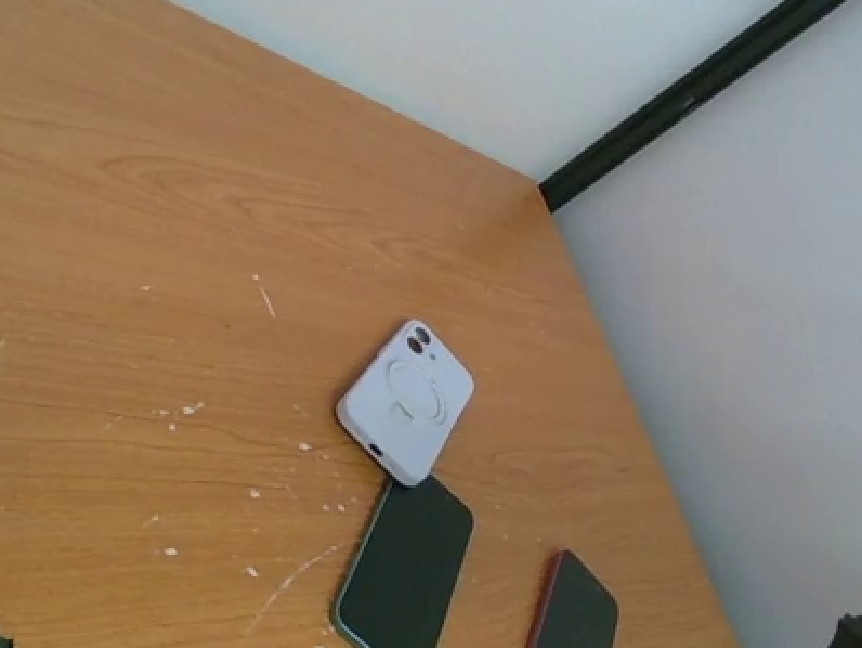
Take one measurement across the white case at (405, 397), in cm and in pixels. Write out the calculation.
Actual size ≈ 7.5 cm
Endpoints: (370, 366), (447, 435)
Size in pixels = √((447 - 370)² + (435 - 366)²) = 103 px
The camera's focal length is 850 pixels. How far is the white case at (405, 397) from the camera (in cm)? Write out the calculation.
Distance = focal length · actual size / size in pixels = 850 · 7.5 / 103 = 61.9 cm
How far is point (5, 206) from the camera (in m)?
0.45
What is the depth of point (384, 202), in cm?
74.1
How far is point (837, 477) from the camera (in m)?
0.80
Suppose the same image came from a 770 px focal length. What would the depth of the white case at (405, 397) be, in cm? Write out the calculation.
Distance = focal length · actual size / size in pixels = 770 · 7.5 / 103 = 56.1 cm
